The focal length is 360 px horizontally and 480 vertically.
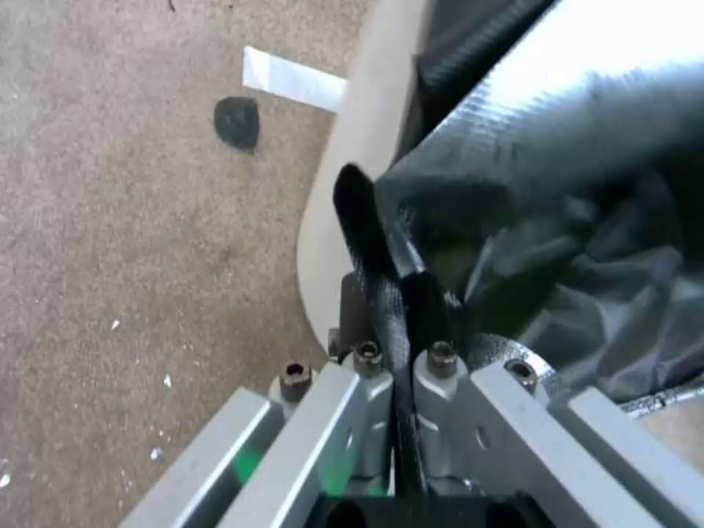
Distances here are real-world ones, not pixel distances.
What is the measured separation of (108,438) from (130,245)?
0.121m

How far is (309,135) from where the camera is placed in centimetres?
42.7

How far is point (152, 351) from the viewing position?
29.5cm

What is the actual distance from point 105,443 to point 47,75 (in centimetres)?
26.1

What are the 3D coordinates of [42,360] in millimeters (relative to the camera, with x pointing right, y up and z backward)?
(-232, -52, -264)

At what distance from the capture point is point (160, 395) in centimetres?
28.8

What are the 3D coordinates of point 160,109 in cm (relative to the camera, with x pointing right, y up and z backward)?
(-19.6, 12.2, -36.2)

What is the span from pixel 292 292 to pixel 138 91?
0.220m

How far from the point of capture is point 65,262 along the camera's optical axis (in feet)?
0.945

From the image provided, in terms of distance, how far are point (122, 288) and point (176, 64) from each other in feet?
0.652

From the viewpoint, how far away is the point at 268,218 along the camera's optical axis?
37.4 cm

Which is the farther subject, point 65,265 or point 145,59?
point 145,59

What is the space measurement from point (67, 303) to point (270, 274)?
0.541ft

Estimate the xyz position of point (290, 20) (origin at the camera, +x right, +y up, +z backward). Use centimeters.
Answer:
(-8.2, 24.7, -47.2)

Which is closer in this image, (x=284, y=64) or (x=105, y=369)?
(x=105, y=369)

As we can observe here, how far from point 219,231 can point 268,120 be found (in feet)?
0.404

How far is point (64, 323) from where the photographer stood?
27.6cm

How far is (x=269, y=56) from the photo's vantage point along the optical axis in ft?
1.443

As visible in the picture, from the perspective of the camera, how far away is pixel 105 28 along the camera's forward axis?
0.366m

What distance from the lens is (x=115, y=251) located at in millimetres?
305

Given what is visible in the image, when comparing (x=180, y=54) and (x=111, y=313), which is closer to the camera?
(x=111, y=313)
